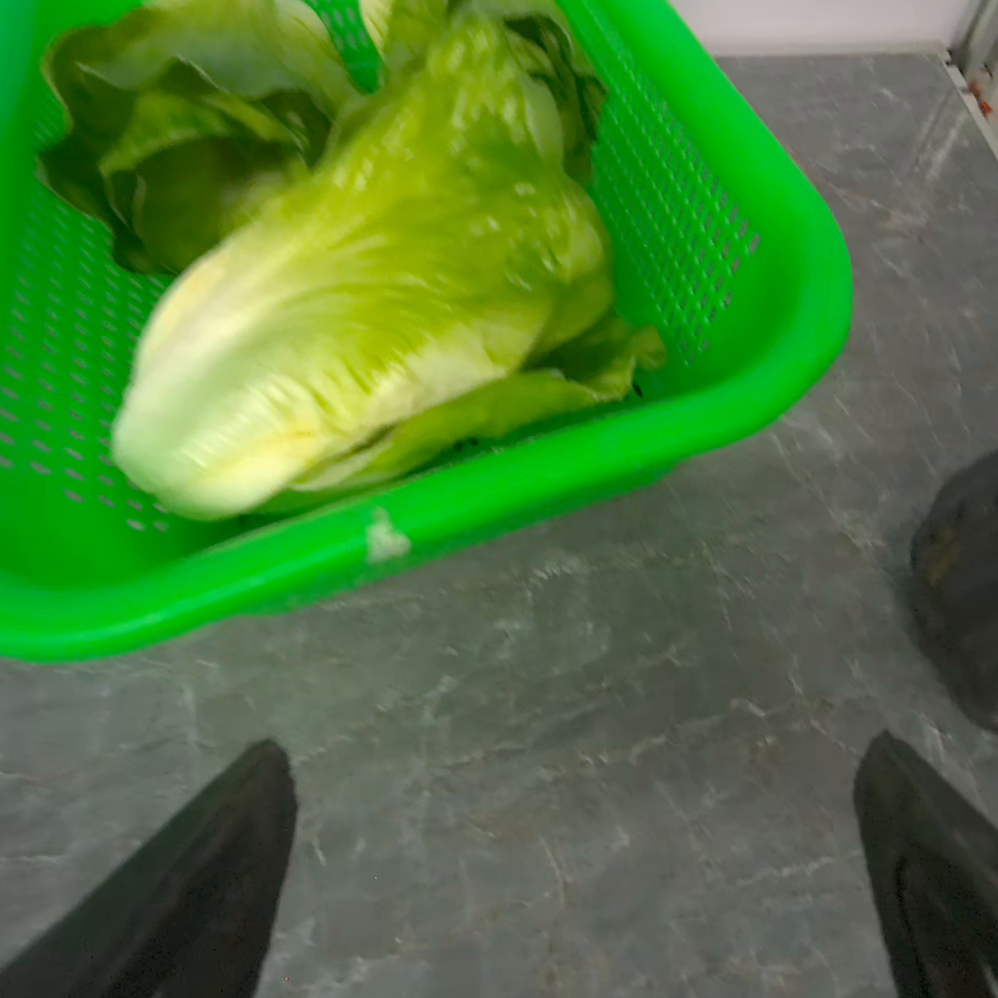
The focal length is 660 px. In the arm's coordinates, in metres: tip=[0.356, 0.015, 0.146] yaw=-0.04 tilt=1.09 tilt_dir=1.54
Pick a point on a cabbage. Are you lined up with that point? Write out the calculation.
Cabbage: at (207, 90)
Where the gripper would land if lowered vertically: (580, 855)
Gap right in the picture ≈ -0.132 m
Gap up in the picture ≈ 0.209 m
Picture right, in the arm's axes = (cos(yaw), sin(yaw)) = (cos(-0.04), sin(-0.04)) = (0.999, -0.040)
Picture up, in the arm's axes = (-sin(yaw), cos(yaw)) = (0.040, 0.999)
Move = gap right × picture right + gap up × picture up = -0.132 × (0.999, -0.040) + 0.209 × (0.040, 0.999) = (-0.124, 0.214) m
Target = tip + move = (0.356, 0.015) + (-0.124, 0.214) = (0.232, 0.229) m
Distance to move = √((-0.124)² + 0.214²) = 0.247 m
Lined up (within 0.02 m)? 0.247 ≥ 0.02, so no
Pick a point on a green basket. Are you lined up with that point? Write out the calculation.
Green basket: at (44, 561)
Where the gripper would land if lowered vertically: (580, 855)
Gap right in the picture ≈ -0.137 m
Gap up in the picture ≈ 0.055 m
Picture right, in the arm's axes = (cos(yaw), sin(yaw)) = (cos(-0.04), sin(-0.04)) = (0.999, -0.040)
Picture up, in the arm's axes = (-sin(yaw), cos(yaw)) = (0.040, 0.999)
Move = gap right × picture right + gap up × picture up = -0.137 × (0.999, -0.040) + 0.055 × (0.040, 0.999) = (-0.135, 0.060) m
Target = tip + move = (0.356, 0.015) + (-0.135, 0.060) = (0.221, 0.075) m
Distance to move = √((-0.135)² + 0.060²) = 0.148 m
Lined up (within 0.02 m)? 0.148 ≥ 0.02, so no
